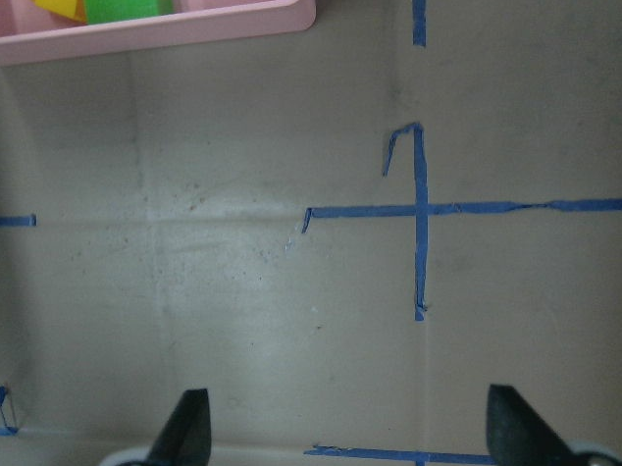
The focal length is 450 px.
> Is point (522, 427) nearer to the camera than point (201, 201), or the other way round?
Going with point (522, 427).
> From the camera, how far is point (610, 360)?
Looks like 39.3 cm.
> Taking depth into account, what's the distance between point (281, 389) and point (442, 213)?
Around 23.1 cm.
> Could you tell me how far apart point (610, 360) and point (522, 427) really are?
It comes to 34.7 cm.
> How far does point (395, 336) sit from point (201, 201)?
About 21.9 cm apart.
